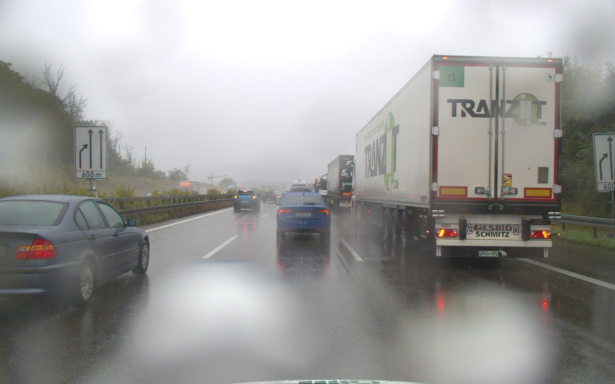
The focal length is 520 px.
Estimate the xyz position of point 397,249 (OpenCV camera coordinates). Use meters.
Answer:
(1.65, 1.12, 10.07)

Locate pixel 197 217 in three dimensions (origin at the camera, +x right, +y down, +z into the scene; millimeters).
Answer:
(-6486, 1525, 29170)

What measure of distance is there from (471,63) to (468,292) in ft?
14.7

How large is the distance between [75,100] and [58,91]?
0.63 metres

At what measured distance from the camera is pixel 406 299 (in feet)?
33.0

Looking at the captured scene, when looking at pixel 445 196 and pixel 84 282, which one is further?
pixel 445 196

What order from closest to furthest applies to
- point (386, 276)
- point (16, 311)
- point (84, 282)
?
point (16, 311)
point (84, 282)
point (386, 276)

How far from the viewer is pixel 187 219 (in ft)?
90.6

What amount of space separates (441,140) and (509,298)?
3457 mm

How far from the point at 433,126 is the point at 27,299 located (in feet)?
24.3

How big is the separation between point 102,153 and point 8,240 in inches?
615

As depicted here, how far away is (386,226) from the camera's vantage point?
33.2 ft

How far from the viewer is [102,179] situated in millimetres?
20345

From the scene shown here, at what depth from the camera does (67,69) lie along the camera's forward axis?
1966cm

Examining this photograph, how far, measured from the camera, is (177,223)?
79.5 ft

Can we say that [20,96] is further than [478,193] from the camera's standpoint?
Yes

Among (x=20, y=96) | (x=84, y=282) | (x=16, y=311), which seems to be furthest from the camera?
(x=20, y=96)

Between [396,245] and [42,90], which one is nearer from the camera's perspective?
[396,245]

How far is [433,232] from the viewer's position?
10073 mm

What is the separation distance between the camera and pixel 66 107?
1985cm

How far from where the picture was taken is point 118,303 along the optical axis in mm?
20136

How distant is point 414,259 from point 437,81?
3308 mm

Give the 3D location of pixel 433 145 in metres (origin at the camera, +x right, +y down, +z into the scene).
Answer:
(2.36, -0.81, 10.10)
